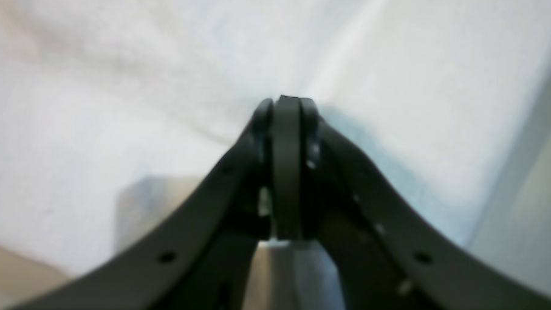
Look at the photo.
In this image, the depth of the spot at (367,170) is roughly 8.3 centimeters.
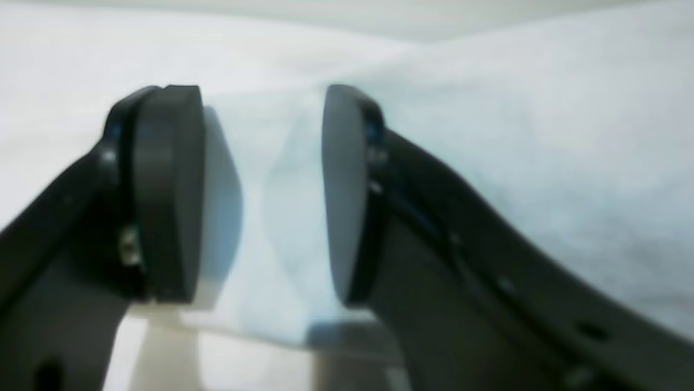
In this image, the depth of the spot at (7,142) is roughly 13.4 centimeters.
